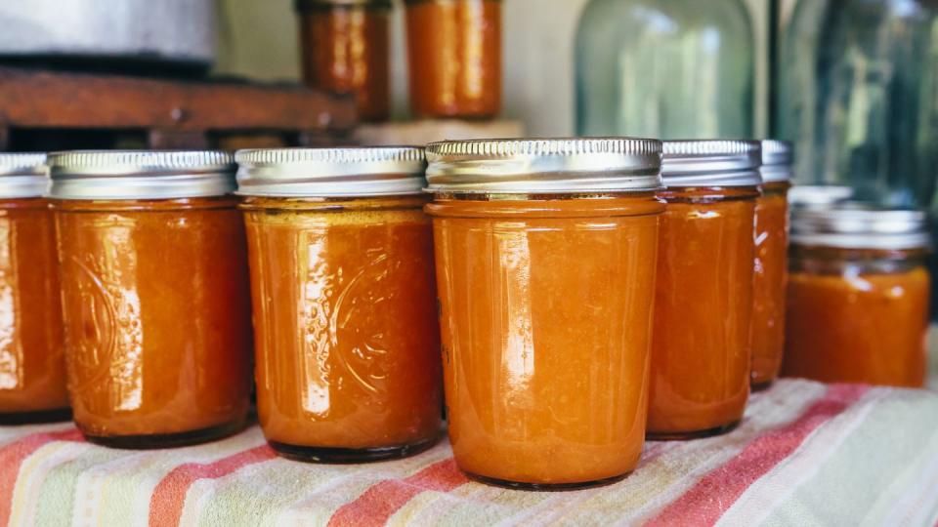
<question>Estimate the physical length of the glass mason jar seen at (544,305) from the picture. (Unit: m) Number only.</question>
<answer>0.110</answer>
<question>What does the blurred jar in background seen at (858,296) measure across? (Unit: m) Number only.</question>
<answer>0.080</answer>
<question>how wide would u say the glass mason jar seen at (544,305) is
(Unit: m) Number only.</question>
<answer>0.066</answer>
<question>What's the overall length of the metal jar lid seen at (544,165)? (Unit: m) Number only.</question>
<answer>0.072</answer>
